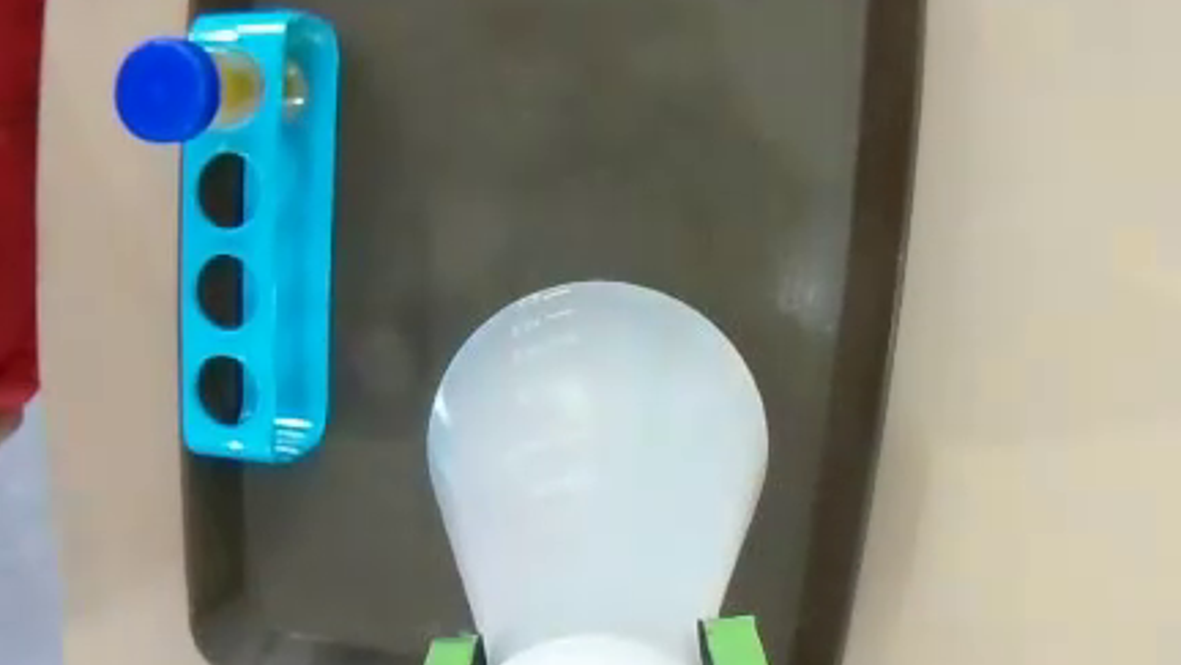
**Give me a length estimate for the blue rack at [261, 239].**
around 173 mm

**So how far away from us is the blue rack at [261, 239] in this picture?**
Roughly 354 mm from the viewpoint.

